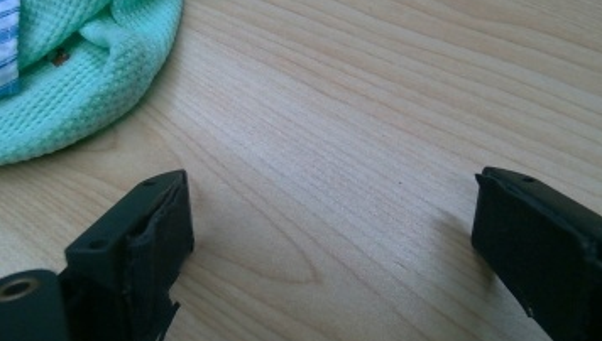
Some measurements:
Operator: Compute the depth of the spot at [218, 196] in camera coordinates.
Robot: 10.9 cm
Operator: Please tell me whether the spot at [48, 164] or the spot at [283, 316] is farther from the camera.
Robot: the spot at [48, 164]
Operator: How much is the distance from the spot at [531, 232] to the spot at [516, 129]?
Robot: 6.4 cm
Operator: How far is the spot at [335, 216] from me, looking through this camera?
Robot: 10.6 cm
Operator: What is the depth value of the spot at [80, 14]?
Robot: 12.9 cm
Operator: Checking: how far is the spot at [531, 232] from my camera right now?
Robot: 6.9 cm
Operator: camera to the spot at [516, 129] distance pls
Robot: 12.0 cm
